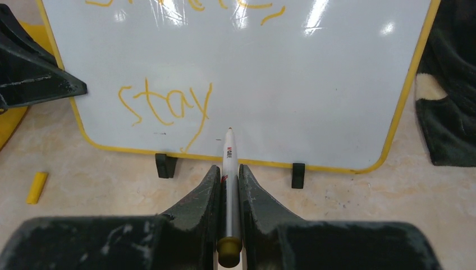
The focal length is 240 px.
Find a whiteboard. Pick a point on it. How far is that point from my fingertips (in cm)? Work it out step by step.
Where the fingertips would meet: at (231, 170), depth ~ 14.9 cm
Whiteboard: at (283, 70), depth ~ 22.6 cm
Ahead = object depth - fingertip depth = 22.6 - 14.9 = 7.7 cm
Right of the fingertips ~ 4.6 cm
Down from the fingertips ~ -8.2 cm
Distance = sqrt(ahead**2 + right**2 + down**2) = sqrt(7.7**2 + 4.6**2 + (-8.2)**2) = 12.2 cm
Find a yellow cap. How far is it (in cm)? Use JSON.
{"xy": [228, 246], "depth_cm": 8.7}
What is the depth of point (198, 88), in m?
0.25
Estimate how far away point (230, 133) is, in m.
0.20
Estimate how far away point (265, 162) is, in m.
0.27
